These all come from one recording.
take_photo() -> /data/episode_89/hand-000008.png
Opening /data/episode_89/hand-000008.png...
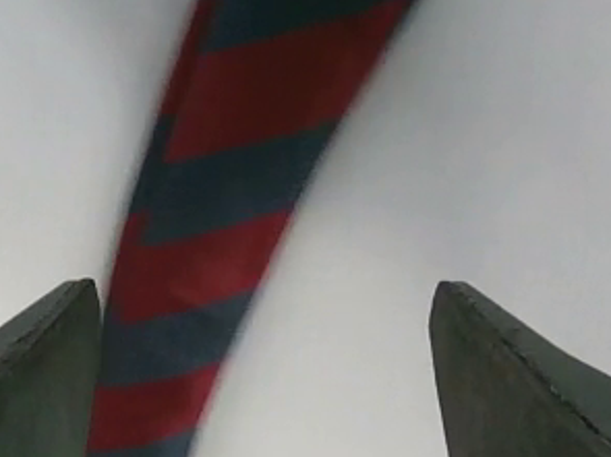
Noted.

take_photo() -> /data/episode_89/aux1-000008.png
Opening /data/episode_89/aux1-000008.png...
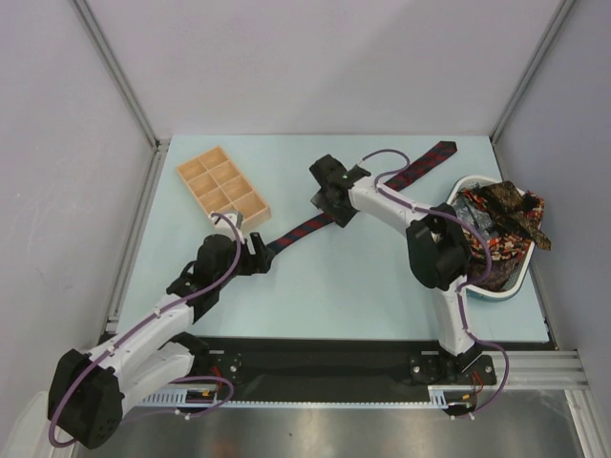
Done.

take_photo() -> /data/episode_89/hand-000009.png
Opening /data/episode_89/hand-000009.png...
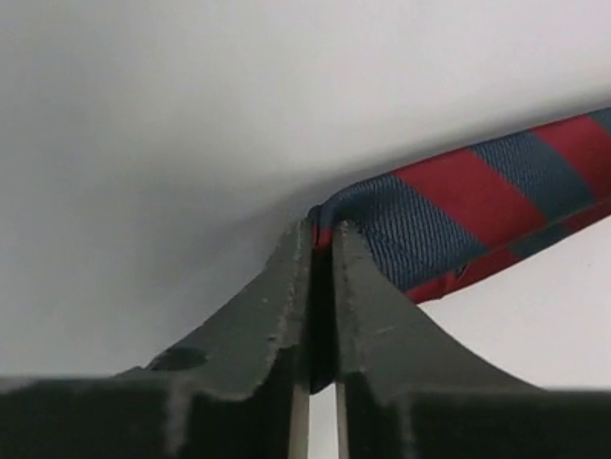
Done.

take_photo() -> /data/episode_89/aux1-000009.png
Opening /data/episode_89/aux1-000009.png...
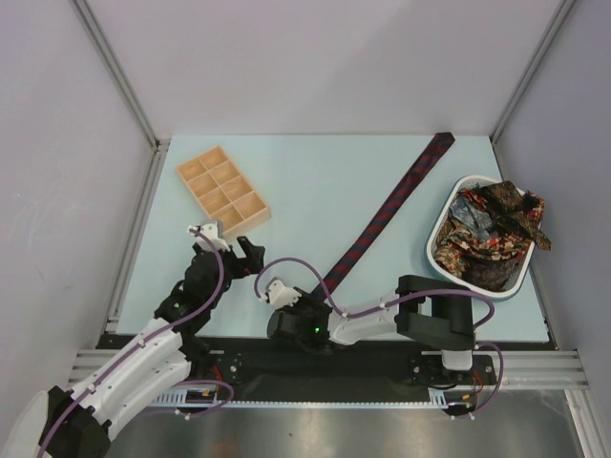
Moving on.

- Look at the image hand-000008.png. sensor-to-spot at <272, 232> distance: 0.20 meters.
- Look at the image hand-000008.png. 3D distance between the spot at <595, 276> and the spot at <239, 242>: 0.08 meters.
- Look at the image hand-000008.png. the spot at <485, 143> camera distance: 0.19 meters.
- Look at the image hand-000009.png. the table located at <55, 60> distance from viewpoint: 0.13 meters.
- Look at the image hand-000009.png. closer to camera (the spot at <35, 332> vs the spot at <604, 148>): The spot at <35, 332>.
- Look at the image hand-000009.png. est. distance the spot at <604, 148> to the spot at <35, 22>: 0.17 meters.
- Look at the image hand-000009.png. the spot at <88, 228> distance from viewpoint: 0.14 meters.
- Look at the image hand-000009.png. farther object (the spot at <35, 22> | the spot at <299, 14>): The spot at <299, 14>.
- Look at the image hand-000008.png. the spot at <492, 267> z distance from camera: 0.20 meters.
